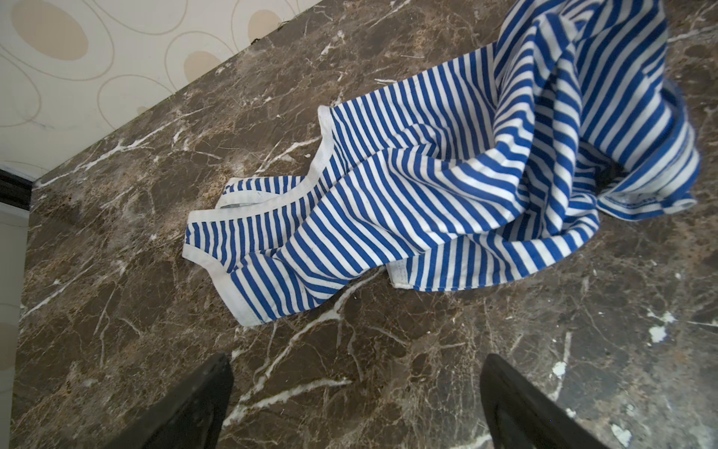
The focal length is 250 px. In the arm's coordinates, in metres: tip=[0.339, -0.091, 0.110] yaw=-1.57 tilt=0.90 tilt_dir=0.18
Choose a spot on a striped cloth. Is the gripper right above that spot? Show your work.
Striped cloth: at (447, 188)
Where the gripper would land: (386, 353)
Gap right in the picture ≈ 0.050 m
Gap up in the picture ≈ 0.092 m
Picture right, in the arm's axes = (cos(yaw), sin(yaw)) = (cos(-1.57), sin(-1.57)) = (0.001, -1.000)
Picture up, in the arm's axes = (-sin(yaw), cos(yaw)) = (1.000, 0.001)
Move = gap right * picture right + gap up * picture up = 0.050 * (0.001, -1.000) + 0.092 * (1.000, 0.001) = (0.092, -0.050) m
Goal = tip + move = (0.339, -0.091) + (0.092, -0.050) = (0.431, -0.141) m
Length of the move = sqrt(0.092^2 + (-0.050)^2) = 0.105 m
Lined up (within 0.02 m)? 0.105 >= 0.02, so no
